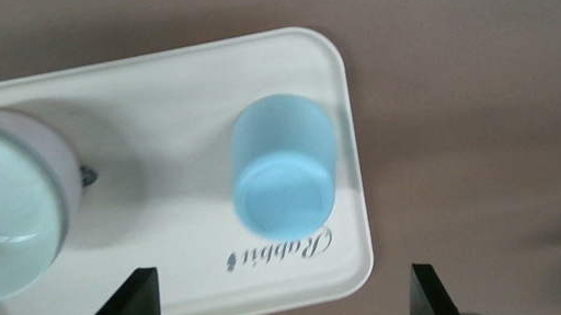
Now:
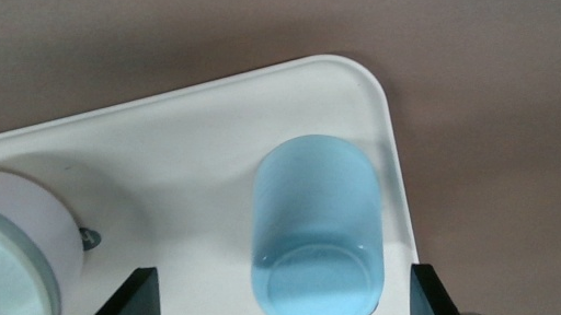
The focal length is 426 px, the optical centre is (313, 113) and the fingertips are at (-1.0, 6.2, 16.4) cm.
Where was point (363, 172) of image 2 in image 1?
[322, 124]
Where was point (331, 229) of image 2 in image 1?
[296, 156]
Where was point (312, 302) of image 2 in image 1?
[279, 212]
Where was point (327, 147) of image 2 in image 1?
[294, 102]
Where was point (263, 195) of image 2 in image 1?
[241, 136]
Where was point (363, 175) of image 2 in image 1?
[322, 126]
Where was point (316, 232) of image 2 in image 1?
[284, 157]
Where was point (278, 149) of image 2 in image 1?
[254, 103]
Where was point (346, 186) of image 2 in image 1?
[309, 132]
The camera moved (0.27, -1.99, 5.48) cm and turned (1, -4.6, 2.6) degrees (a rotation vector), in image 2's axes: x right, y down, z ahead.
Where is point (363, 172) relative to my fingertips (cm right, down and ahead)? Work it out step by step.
Same point in image 1: (322, 124)
Lens distortion: small
Without the rotation = (322, 124) rotated by (-1, 4.6, -2.6) degrees = (357, 130)
Disparity in y = 130 - 172 = -42 px
Pixels from centre = 130 - 113 = 17 px
Depth = (focal length × move down - pixels from centre × move ahead) / disparity = (426 × (-1.99) - 17 × 5.48) / (-42) = (-847.74 - 93.16) / (-42) = -940.9 / (-42) = 22.4 cm
Right of the camera = (x - centre x) × depth / focal length = (363 - 313) × 22.4 / 426 = 2.6 cm
Down from the camera = (y - centre y) × depth / focal length = (172 - 113) × 22.4 / 426 = 3.1 cm
From the fingertips = (right, down, depth) - fingertips = (2.6, 3.1, 22.4) - (-1.0, 6.2, 16.4) = (3.6, -3.1, 6.0) cm
Between the fingers? no
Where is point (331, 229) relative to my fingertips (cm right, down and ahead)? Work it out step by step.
Same point in image 1: (296, 156)
Lens distortion: small
Without the rotation = (296, 156) rotated by (-1, 4.6, -2.6) degrees = (332, 163)
Disparity in y = 163 - 229 = -66 px
Pixels from centre = 163 - 113 = 50 px
Depth = (focal length × move down - pixels from centre × move ahead) / disparity = (426 × (-1.99) - 50 × 5.48) / (-66) = (-847.74 - 274) / (-66) = -1121.74 / (-66) = 17.0 cm
Right of the camera = (x - centre x) × depth / focal length = (331 - 313) × 17.0 / 426 = 0.7 cm
Down from the camera = (y - centre y) × depth / focal length = (229 - 113) × 17.0 / 426 = 4.6 cm
From the fingertips = (right, down, depth) - fingertips = (0.7, 4.6, 17.0) - (-1.0, 6.2, 16.4) = (1.7, -1.6, 0.6) cm
Between the fingers? maybe
